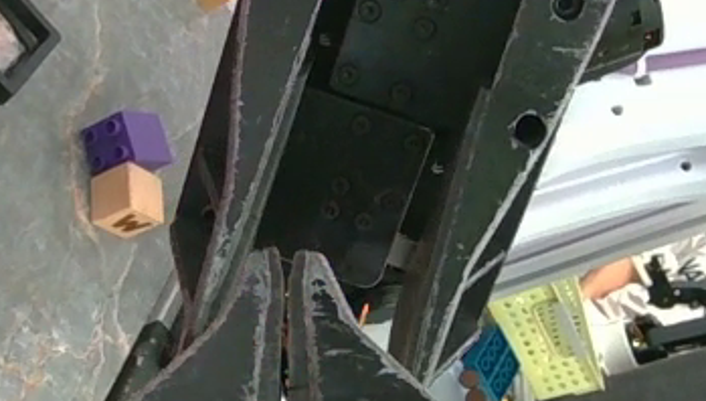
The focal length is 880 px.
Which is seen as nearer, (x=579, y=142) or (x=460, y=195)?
(x=460, y=195)

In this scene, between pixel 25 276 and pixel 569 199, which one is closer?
pixel 25 276

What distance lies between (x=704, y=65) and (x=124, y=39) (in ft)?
1.218

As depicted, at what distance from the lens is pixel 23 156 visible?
1.493 feet

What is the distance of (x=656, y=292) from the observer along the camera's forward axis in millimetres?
1499

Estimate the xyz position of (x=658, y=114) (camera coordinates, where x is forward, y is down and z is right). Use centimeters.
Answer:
(40.2, -3.9, 13.7)

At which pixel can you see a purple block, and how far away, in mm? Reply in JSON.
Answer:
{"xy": [126, 140], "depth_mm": 497}

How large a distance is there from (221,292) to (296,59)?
2.28 inches

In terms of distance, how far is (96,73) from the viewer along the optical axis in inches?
21.49

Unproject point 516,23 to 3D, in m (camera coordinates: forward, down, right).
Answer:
(0.210, -0.043, 0.039)

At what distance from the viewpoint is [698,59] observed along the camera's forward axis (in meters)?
0.409

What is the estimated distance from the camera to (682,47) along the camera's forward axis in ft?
1.347

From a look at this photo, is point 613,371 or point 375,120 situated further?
point 613,371

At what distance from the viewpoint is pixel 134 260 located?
51.4 cm

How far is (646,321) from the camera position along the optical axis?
1.501 metres

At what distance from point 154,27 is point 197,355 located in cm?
56.8

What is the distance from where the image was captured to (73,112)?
1.674 ft

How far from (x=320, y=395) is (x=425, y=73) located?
153mm
